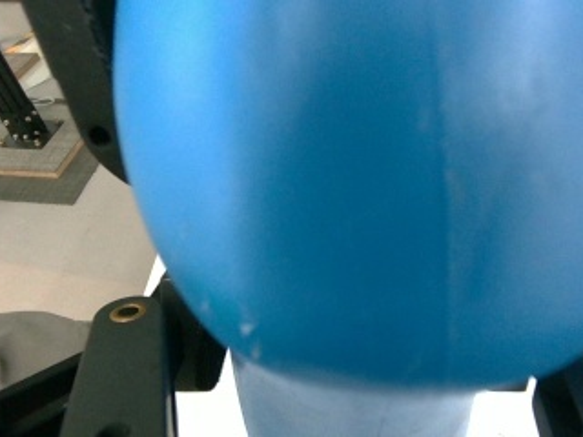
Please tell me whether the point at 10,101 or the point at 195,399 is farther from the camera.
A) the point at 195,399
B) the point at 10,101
B) the point at 10,101
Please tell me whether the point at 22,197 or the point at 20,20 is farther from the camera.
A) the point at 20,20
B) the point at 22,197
A) the point at 20,20
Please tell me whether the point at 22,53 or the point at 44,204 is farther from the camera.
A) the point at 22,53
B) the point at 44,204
A) the point at 22,53
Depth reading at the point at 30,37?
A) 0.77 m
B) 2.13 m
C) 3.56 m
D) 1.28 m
B) 2.13 m
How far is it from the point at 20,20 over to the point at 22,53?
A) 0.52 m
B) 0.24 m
A) 0.52 m
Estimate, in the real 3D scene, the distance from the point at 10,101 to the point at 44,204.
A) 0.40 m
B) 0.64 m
A) 0.40 m
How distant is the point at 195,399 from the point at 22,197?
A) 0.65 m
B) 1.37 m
B) 1.37 m
